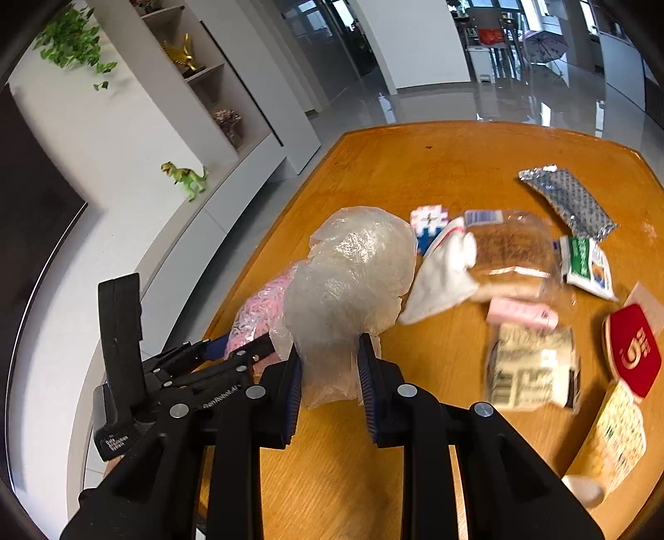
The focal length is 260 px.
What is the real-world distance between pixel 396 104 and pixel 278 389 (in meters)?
2.297

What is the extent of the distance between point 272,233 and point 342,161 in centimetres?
20.9

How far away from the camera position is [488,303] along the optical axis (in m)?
0.210

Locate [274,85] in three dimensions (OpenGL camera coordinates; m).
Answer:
(-0.342, 1.162, -1.178)

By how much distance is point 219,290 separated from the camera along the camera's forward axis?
1.156 m

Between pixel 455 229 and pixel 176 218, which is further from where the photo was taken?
pixel 176 218

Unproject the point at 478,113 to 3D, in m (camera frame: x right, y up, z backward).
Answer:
(0.998, 1.128, -1.245)

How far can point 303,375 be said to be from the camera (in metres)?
0.111

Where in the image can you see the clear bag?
[353, 274]

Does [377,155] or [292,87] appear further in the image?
[292,87]

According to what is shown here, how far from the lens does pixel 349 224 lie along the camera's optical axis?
0.144 metres

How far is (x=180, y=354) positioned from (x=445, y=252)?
0.251 meters

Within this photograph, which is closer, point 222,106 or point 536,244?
point 536,244

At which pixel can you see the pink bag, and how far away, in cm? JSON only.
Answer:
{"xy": [259, 307], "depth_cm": 22.4}

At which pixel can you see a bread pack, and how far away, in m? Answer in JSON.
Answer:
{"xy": [512, 253], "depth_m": 0.173}

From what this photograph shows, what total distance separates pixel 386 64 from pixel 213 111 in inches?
66.98

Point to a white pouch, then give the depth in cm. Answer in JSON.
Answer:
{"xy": [440, 274], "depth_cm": 18.9}

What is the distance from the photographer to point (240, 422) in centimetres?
6.2

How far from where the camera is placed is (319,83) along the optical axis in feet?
7.236

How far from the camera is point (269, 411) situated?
0.072 m

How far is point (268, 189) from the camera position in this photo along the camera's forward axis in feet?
5.102

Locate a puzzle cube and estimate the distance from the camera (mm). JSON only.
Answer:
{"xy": [430, 220], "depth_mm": 247}
